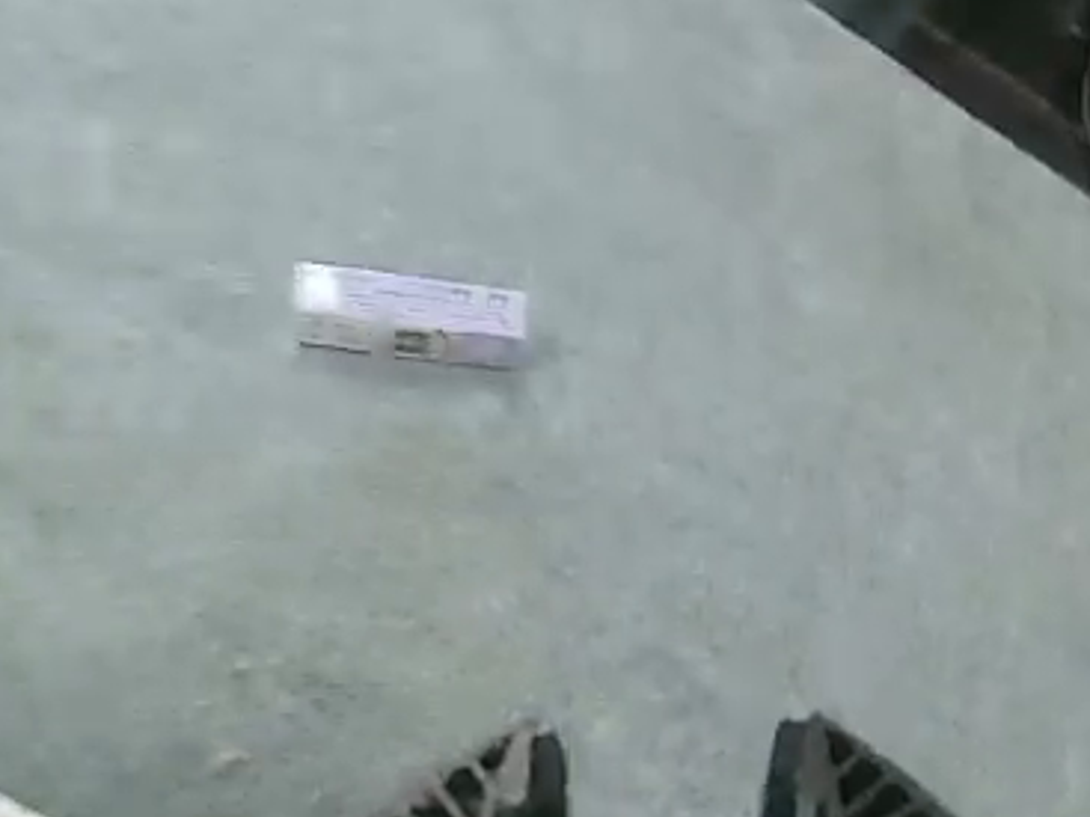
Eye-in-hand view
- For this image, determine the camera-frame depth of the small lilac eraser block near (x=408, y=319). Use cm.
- approximately 36.7 cm
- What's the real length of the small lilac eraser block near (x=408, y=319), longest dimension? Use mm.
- approximately 62 mm
